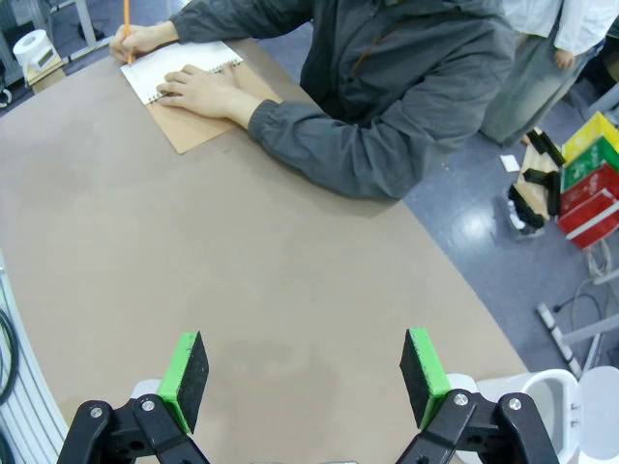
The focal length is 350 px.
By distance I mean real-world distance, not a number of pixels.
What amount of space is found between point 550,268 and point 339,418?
185.9 cm

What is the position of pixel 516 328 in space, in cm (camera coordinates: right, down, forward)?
(102.9, 44.9, 150.6)

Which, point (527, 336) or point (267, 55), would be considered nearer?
point (267, 55)

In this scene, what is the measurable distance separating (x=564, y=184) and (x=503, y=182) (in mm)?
569

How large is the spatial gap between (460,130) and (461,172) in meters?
1.496

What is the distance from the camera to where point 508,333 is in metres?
1.488

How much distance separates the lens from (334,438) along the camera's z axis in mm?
391

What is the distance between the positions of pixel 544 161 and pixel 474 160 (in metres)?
0.638

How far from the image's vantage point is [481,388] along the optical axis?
0.410 meters

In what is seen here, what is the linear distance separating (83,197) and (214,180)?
21.1 centimetres

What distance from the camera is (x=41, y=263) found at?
40.6cm

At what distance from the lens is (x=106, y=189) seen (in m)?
0.469

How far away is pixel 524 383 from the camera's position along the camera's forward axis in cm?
32.5

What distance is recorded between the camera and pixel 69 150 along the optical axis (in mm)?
484

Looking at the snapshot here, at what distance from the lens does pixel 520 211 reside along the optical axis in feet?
5.368

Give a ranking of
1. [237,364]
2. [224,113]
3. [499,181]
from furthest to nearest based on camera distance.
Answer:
1. [499,181]
2. [224,113]
3. [237,364]

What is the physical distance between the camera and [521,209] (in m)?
1.633

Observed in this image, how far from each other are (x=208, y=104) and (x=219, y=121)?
3.6 centimetres

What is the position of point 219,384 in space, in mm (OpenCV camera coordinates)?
(-113, 179, 396)

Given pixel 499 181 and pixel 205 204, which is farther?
pixel 499 181

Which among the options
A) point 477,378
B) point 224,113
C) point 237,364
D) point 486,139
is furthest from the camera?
point 486,139

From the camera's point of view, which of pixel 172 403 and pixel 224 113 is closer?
pixel 172 403

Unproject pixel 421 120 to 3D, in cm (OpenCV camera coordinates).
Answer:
(15.7, -16.7, 46.3)
